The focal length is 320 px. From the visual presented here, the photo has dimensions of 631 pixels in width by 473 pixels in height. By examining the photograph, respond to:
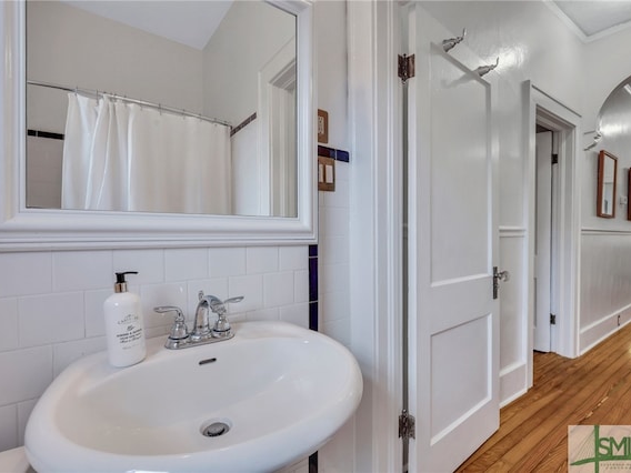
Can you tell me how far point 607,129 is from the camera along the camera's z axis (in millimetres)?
3022

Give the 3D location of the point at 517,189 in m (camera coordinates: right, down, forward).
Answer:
(1.27, -0.30, 1.99)

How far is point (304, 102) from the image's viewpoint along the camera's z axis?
1058mm

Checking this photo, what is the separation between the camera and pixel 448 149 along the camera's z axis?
130cm

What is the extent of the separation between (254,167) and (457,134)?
0.88 meters

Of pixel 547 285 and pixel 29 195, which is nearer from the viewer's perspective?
pixel 29 195

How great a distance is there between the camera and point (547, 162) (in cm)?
254

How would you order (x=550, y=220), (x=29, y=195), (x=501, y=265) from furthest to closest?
(x=550, y=220)
(x=501, y=265)
(x=29, y=195)

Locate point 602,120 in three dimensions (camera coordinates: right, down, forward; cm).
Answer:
(271, -110, 295)

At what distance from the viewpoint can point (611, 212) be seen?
3.06m

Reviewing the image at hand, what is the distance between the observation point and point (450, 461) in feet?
4.44

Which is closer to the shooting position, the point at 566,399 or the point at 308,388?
the point at 308,388

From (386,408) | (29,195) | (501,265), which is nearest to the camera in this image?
(29,195)

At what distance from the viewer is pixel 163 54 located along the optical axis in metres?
0.89

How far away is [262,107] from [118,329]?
75cm

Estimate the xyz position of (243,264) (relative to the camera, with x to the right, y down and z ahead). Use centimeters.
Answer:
(-21, 8, 95)

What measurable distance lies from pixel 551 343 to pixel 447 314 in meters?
2.01

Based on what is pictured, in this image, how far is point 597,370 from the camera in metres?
2.33

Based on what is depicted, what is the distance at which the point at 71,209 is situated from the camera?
2.34ft

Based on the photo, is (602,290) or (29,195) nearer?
(29,195)

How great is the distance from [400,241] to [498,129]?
104cm

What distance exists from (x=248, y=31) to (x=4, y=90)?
0.67m

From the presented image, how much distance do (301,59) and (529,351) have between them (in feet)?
7.27
